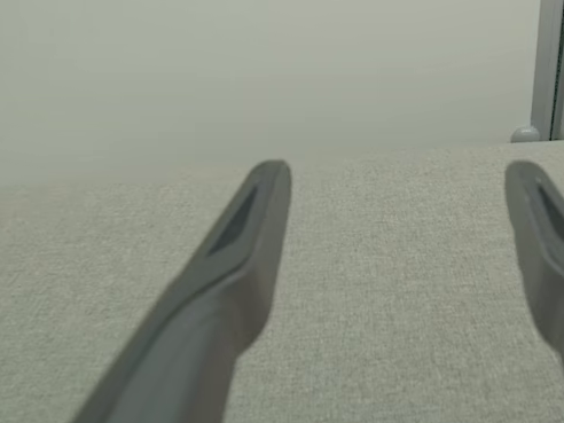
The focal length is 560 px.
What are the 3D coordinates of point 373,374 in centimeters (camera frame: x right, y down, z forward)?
(4.1, 7.2, 25.8)

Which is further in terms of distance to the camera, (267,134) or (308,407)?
(267,134)

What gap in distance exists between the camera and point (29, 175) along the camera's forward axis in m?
0.844

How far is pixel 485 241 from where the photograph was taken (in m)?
0.315

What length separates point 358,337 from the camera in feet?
0.906

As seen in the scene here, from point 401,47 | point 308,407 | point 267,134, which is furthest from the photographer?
point 267,134

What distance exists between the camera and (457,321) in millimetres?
270

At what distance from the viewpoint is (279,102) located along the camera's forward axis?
73.8 centimetres

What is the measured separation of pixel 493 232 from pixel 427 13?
1.351 ft

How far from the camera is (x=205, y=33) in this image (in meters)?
0.699

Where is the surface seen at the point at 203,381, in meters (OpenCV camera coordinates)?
(-0.009, 0.020, 0.075)

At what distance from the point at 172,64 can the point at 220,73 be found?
5.8cm

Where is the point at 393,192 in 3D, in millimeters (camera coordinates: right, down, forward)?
(76, -12, 383)

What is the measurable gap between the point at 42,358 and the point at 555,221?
284 mm

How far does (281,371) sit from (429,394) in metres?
0.067

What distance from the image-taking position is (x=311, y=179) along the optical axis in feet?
1.375

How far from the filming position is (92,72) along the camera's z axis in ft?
2.455

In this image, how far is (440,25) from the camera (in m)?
0.650

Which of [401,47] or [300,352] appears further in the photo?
[401,47]

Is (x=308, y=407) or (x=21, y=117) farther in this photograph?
(x=21, y=117)

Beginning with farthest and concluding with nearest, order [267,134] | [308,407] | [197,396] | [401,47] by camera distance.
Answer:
[267,134], [401,47], [308,407], [197,396]

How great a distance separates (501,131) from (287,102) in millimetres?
290

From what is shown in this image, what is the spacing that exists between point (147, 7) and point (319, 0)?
20.2 cm
